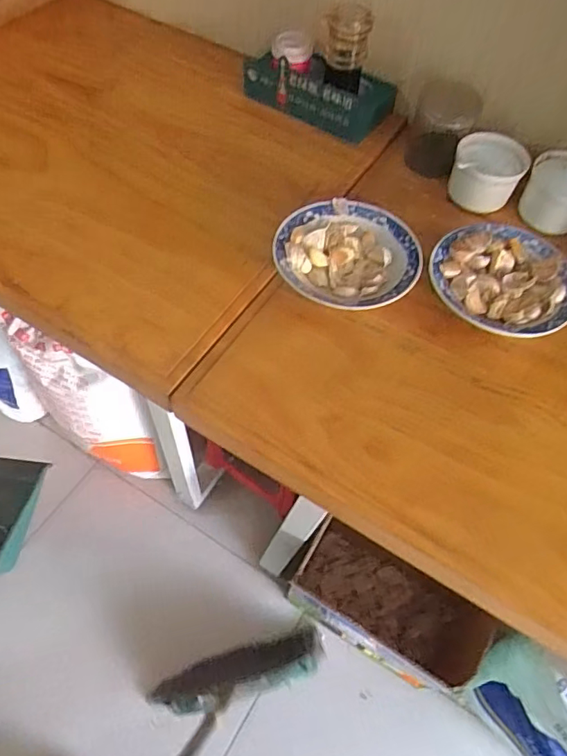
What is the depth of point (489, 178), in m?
0.703
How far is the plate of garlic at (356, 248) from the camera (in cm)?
64.1
